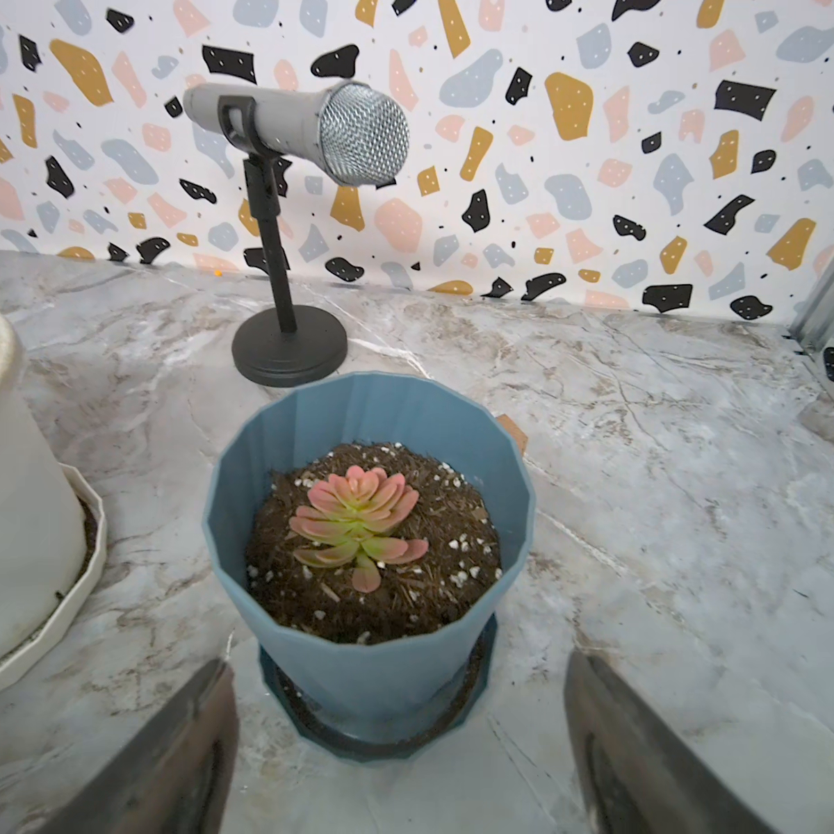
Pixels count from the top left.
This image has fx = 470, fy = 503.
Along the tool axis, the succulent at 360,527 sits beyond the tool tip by 4.4 in.
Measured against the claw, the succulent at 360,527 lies left.
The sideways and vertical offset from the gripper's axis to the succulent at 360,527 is 0.9 in to the left and 2.1 in down.
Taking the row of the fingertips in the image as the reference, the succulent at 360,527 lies above it.
